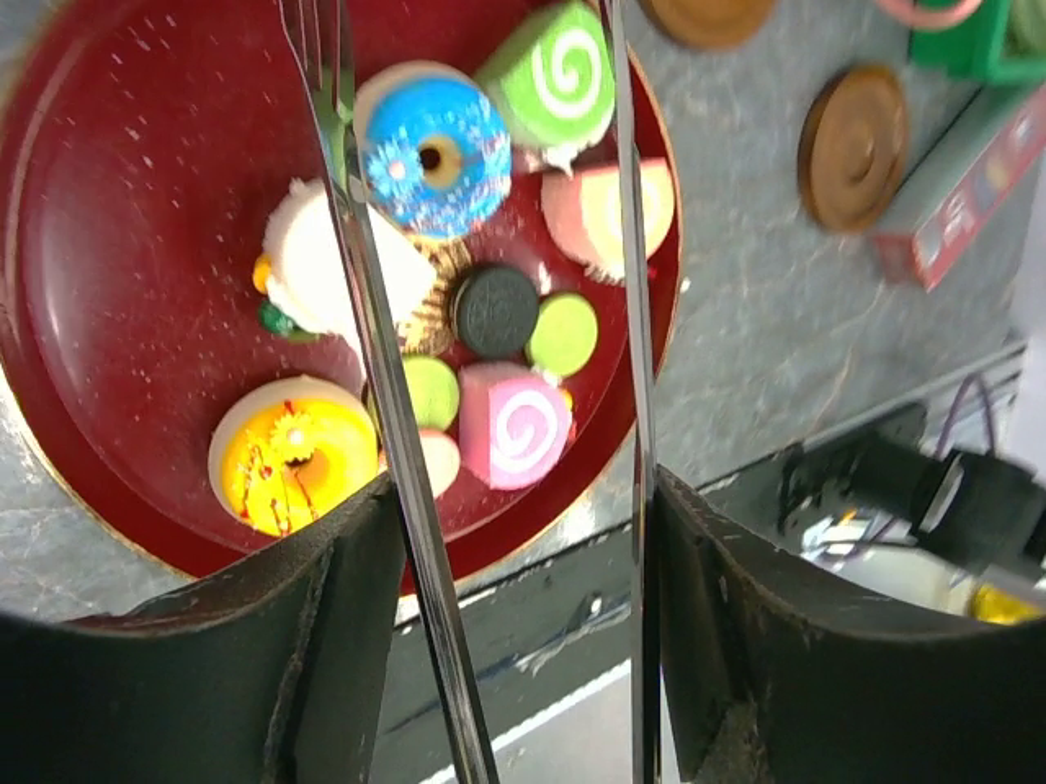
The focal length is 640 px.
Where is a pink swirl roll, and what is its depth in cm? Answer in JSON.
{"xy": [514, 425], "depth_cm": 30.7}
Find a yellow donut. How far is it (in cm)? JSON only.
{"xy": [296, 448], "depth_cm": 25.3}
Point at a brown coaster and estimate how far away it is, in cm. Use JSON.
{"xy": [855, 131], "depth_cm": 42.7}
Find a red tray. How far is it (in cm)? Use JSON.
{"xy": [157, 134], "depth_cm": 22.7}
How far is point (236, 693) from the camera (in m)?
0.061
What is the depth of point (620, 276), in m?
0.326
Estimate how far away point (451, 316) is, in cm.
30.5
